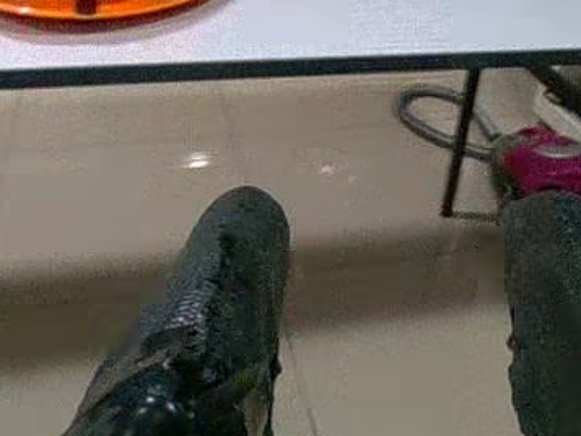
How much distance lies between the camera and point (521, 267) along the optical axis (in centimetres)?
8.8

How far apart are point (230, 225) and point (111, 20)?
48.5 centimetres

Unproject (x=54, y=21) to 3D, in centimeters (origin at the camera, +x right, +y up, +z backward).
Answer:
(-18.0, 15.0, -51.6)

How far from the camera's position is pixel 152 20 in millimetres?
529

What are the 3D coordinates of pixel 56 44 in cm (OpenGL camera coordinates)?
(-16.8, 12.5, -48.6)

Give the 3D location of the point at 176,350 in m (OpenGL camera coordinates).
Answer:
(-0.010, -0.012, -0.064)

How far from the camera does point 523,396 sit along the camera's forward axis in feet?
0.29

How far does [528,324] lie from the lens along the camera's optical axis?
0.09 metres

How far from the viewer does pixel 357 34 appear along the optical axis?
524 millimetres

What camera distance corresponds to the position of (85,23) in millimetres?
516

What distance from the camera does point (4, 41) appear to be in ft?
1.60

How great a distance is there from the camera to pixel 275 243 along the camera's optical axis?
89 mm

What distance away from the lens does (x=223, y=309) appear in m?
0.07

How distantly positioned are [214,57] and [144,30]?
2.85 inches
